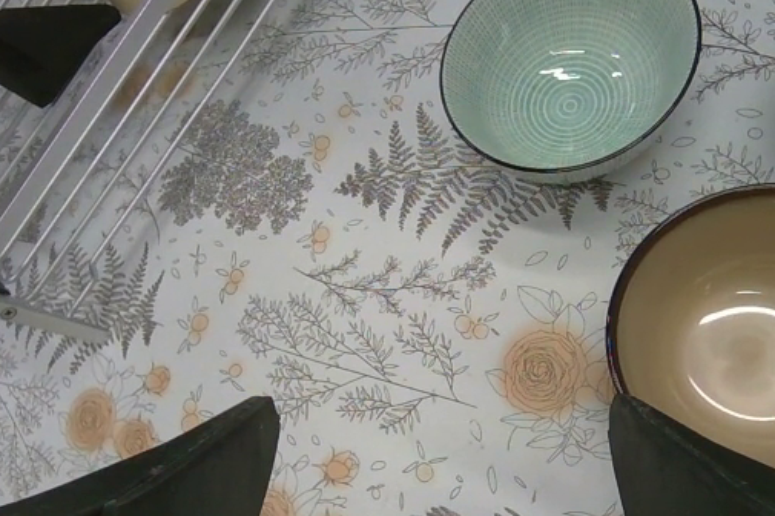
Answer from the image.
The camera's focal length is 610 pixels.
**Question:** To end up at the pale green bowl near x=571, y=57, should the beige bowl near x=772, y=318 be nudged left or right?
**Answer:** left

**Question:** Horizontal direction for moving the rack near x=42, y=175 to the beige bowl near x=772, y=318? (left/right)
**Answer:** right

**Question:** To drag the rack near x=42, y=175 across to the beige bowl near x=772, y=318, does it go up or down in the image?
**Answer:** down

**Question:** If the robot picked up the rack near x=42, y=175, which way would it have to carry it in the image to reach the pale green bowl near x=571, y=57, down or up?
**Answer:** up

